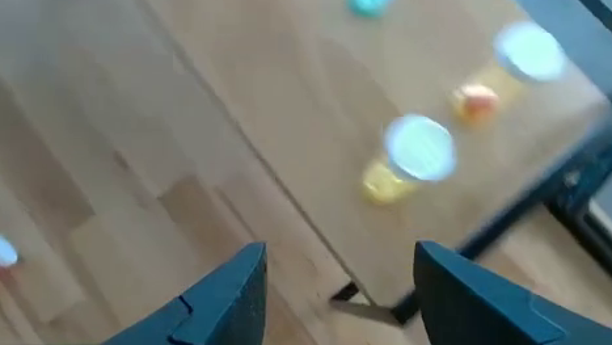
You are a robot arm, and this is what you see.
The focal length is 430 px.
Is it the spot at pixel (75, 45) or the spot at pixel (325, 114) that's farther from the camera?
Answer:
spot at pixel (75, 45)
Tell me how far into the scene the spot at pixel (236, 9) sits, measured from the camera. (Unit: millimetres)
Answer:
253
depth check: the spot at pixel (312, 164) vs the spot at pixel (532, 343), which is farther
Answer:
spot at pixel (312, 164)
